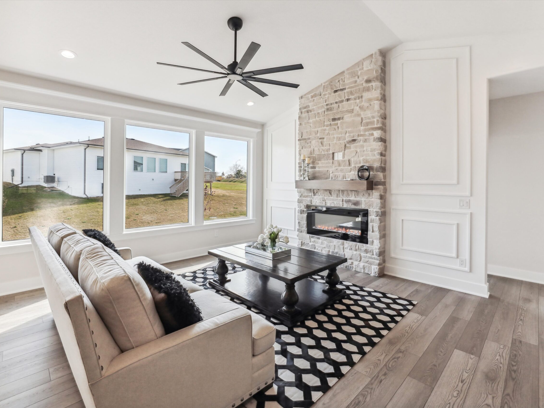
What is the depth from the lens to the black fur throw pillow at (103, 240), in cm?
254.3
